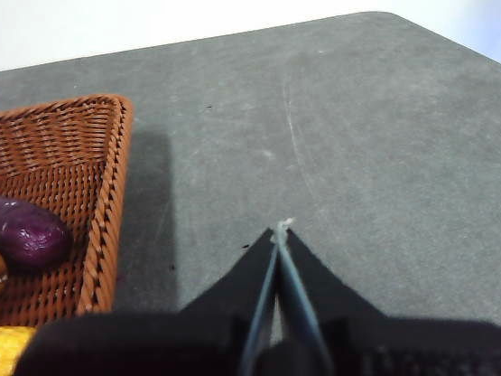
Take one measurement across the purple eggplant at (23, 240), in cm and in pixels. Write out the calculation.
Real size ~ 4.3 cm
Opposite edges: (16, 271), (33, 204)
Size in the image = sqrt((33 - 16)**2 + (271 - 204)**2) = 69 px
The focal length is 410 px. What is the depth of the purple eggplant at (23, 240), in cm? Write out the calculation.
Distance from the camera = focal length * real size / size in the image = 410 * 4.3 / 69 = 25.6 cm
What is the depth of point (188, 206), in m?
0.336
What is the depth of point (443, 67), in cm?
52.8
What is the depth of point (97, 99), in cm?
37.3
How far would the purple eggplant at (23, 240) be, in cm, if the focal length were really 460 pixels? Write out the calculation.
Distance from the camera = focal length * real size / size in the image = 460 * 4.3 / 69 = 28.7 cm
